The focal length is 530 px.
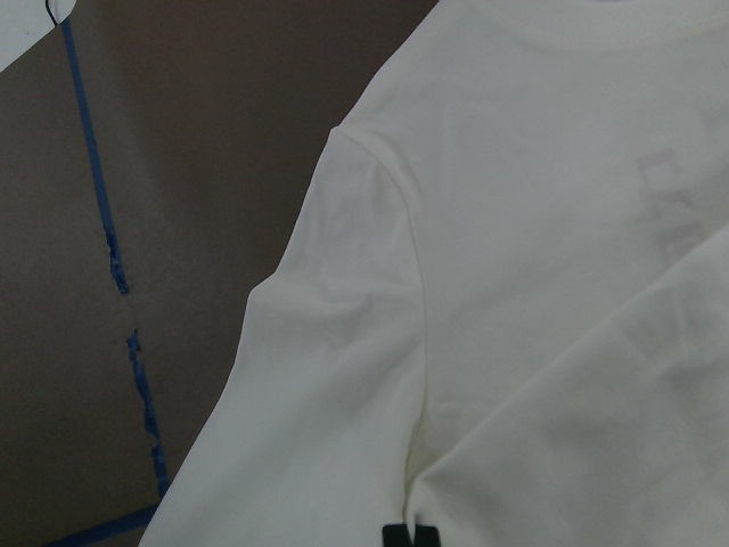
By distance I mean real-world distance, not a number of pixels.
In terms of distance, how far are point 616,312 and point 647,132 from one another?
0.086 meters

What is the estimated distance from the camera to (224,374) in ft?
1.064

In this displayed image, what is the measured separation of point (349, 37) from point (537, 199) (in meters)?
0.158

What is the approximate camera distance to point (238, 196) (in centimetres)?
34.1

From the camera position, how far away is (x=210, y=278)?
34.0cm

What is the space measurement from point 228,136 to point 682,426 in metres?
0.304

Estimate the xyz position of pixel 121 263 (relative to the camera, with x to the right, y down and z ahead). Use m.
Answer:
(-0.174, -0.006, 0.374)

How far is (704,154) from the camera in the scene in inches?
9.28

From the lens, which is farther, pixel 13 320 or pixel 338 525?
pixel 13 320

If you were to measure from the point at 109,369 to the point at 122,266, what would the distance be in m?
0.073

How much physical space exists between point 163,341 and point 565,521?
25.8cm

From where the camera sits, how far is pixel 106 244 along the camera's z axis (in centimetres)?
38.3

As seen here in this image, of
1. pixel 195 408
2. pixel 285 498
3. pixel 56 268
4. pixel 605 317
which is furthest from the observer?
pixel 56 268

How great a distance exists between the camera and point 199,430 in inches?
12.81

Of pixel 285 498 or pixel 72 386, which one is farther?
pixel 72 386

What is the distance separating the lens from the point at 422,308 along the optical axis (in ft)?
0.909

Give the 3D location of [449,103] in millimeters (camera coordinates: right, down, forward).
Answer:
(46, -93, 290)

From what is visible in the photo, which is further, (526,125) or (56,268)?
(56,268)

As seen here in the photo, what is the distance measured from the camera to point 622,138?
9.87 inches

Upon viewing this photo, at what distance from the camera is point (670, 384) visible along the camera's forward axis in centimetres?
22.7

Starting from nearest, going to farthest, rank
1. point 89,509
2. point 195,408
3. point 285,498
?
point 285,498 < point 195,408 < point 89,509

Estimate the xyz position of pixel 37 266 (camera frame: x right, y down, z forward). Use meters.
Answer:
(-0.257, -0.004, 0.411)

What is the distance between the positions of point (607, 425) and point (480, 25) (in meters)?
0.216
